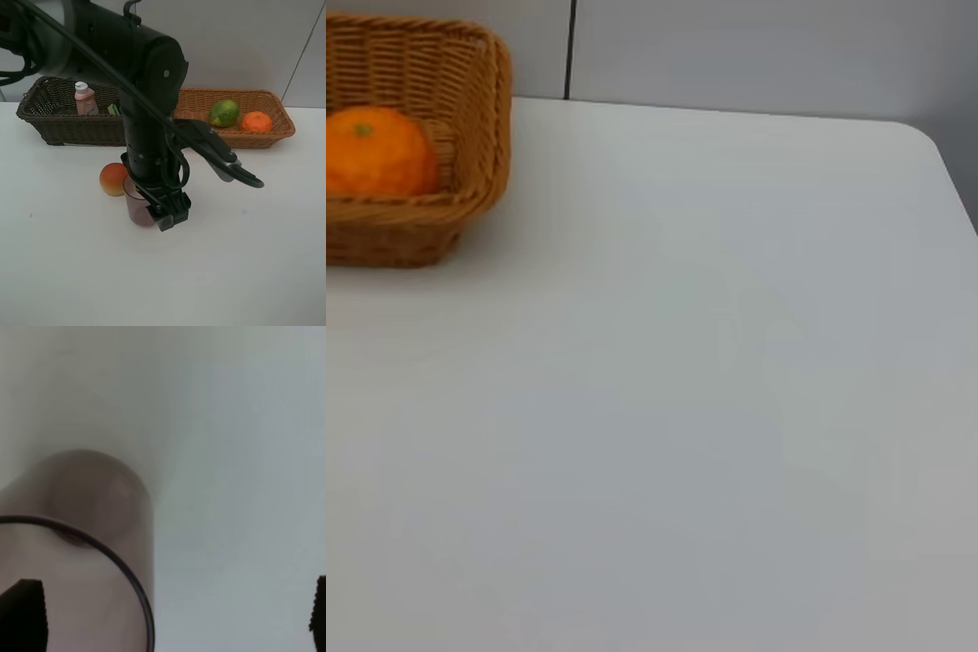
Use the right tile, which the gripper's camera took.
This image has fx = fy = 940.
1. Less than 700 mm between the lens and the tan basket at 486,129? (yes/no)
yes
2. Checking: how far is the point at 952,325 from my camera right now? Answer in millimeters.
Depth: 575 mm.
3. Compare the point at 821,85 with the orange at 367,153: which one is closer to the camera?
The orange at 367,153 is closest.
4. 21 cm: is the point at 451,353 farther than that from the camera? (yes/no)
yes
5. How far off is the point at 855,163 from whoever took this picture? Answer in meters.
Approximately 0.690 m.
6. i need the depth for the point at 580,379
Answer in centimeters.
I'd estimate 50.1 cm.
